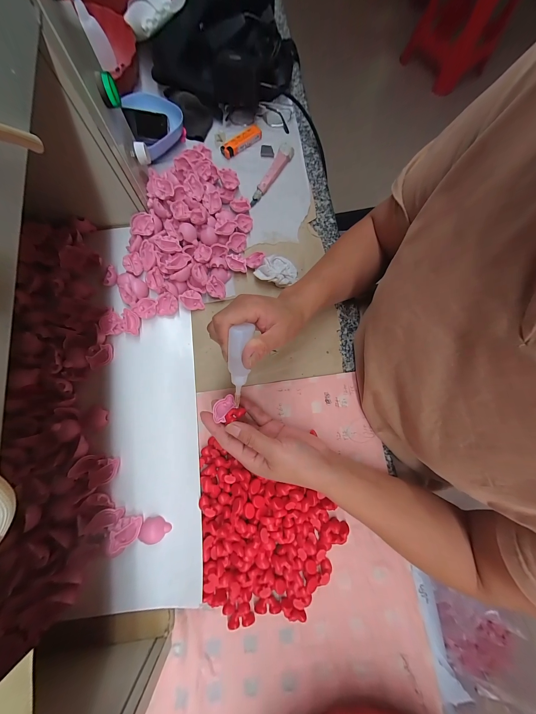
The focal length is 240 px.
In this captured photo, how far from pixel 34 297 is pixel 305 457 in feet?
1.353

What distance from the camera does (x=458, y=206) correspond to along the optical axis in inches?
7.92

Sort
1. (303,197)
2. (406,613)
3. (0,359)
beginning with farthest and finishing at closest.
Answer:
(303,197)
(406,613)
(0,359)

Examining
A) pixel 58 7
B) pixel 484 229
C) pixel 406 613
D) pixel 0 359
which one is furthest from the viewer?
pixel 406 613

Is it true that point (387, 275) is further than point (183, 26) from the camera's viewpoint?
No

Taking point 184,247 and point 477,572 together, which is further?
point 184,247

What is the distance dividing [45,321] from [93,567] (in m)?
0.310

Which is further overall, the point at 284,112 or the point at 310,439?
the point at 284,112

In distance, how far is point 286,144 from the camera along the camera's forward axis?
439 millimetres

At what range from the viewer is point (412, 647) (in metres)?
0.280

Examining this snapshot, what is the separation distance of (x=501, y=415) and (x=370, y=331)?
14.8 cm

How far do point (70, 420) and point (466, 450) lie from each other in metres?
0.435

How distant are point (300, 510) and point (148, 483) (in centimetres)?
19.3

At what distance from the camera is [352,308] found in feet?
1.251

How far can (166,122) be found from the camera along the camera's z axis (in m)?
0.452

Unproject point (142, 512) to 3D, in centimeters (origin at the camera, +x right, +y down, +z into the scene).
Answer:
(-15.4, 19.0, 29.0)

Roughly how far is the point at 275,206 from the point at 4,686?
0.521 m

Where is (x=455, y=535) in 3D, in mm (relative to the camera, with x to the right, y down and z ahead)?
(196, 187, 251)

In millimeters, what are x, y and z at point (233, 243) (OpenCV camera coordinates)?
(-55, -181, 387)

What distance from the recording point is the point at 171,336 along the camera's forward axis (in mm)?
355

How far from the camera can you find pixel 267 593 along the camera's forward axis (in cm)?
28.1

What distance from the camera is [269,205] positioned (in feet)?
1.368

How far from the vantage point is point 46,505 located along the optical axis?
0.275 m
